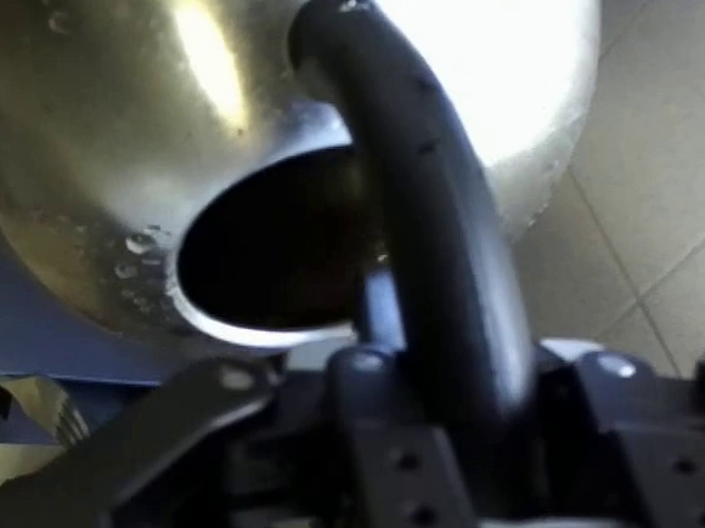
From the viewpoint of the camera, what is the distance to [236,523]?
12.2cm

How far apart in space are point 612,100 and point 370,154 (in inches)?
12.60

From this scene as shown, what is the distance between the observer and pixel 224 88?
15.4 centimetres

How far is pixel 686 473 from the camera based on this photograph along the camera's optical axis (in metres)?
0.101

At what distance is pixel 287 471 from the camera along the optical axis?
12.2 centimetres

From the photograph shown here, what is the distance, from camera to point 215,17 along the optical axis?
0.150m

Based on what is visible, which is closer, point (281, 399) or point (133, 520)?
point (133, 520)

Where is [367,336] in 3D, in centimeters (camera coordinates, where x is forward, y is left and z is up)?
(14.4, -0.2, -1.2)

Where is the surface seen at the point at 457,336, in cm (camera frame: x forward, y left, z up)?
(11.7, -1.3, -0.9)

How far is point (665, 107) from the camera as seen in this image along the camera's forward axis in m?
0.394

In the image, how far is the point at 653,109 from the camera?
0.400 m

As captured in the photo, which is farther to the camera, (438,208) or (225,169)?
(225,169)

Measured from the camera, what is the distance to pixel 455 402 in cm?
11.7

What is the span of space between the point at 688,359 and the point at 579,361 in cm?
25.5

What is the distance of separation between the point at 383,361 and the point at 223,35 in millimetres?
63

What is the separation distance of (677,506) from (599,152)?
34.6cm

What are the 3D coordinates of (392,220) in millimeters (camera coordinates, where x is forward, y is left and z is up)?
(124, -5, 6)

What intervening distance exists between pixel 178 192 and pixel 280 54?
3.1 centimetres

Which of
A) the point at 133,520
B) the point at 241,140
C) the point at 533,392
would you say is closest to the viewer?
the point at 133,520

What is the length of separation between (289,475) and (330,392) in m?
0.013

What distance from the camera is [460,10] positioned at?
0.165 meters

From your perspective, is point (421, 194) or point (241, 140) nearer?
point (421, 194)

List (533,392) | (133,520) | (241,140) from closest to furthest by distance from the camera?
(133,520) < (533,392) < (241,140)
